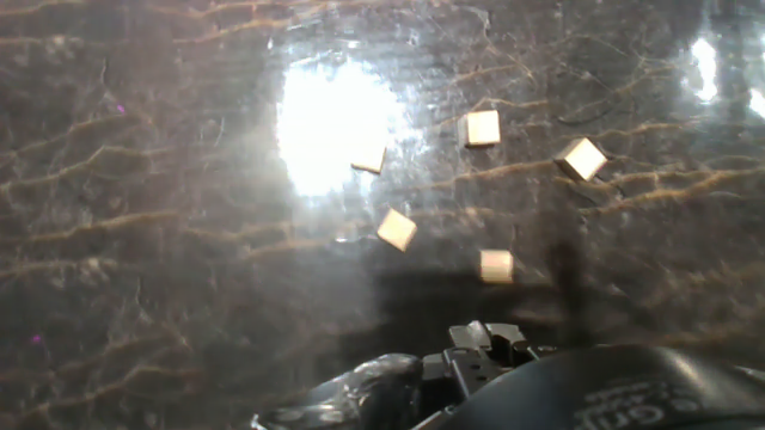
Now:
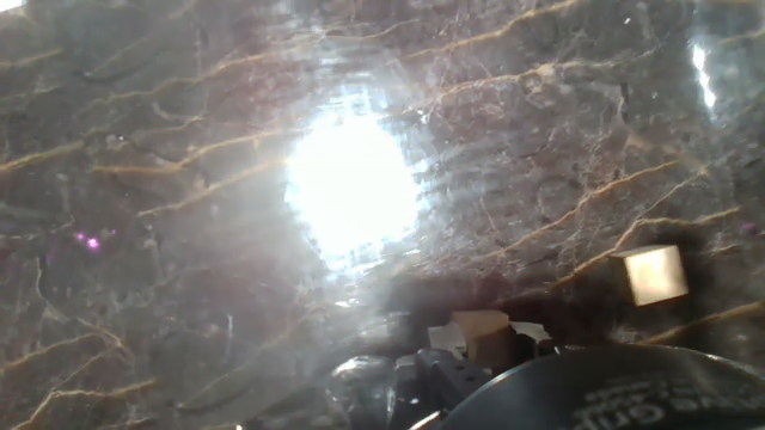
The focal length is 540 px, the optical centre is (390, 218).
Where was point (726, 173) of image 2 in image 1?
[543, 78]
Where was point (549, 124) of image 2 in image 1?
[441, 29]
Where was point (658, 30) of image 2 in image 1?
out of view
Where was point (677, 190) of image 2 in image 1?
[511, 83]
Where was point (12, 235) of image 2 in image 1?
[89, 41]
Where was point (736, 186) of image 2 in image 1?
[548, 87]
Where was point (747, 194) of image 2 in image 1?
[554, 93]
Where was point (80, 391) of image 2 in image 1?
[122, 147]
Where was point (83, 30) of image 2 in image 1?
out of view
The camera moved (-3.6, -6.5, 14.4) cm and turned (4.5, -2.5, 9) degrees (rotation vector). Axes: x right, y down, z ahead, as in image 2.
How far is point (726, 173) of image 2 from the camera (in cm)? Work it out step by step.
Same point in image 1: (543, 78)
Lens distortion: small
Corrected for the turn = (543, 78) rotated by (-4.5, 2.5, -9) degrees = (545, 97)
Shift in x = 545 - 726 = -181 px
Pixels from centre = 545 - 390 = 155 px
Depth = (focal length × move right - pixels from centre × move ahead) / shift = (540 × (-3.6) - 155 × 14.4) / (-181) = (-1944 - 2232) / (-181) = -4176 / (-181) = 23.1 cm
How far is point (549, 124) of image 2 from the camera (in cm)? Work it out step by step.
Same point in image 1: (441, 29)
Lens distortion: small
Corrected for the turn = (441, 29) rotated by (-4.5, 2.5, -9) degrees = (437, 67)
Shift in x = 437 - 549 = -112 px
Pixels from centre = 437 - 390 = 47 px
Depth = (focal length × move right - pixels from centre × move ahead) / shift = (540 × (-3.6) - 47 × 14.4) / (-112) = (-1944 - 676.8) / (-112) = -2620.8 / (-112) = 23.4 cm
